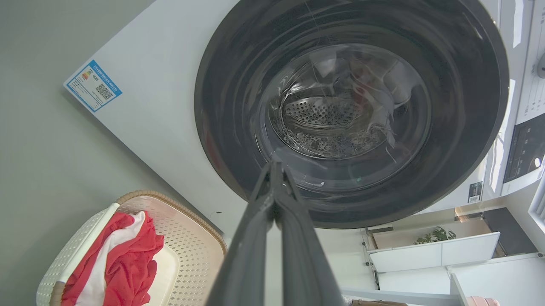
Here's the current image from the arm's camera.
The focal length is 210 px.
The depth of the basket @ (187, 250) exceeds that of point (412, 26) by 0.276 metres.
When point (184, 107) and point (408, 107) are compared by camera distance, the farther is point (184, 107).
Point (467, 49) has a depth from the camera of 0.237 metres.
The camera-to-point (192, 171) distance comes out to 0.500 metres.
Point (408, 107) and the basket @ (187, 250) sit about 0.564 metres from each other.
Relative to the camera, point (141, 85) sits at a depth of 0.380 metres.
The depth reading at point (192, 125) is 0.414 metres.
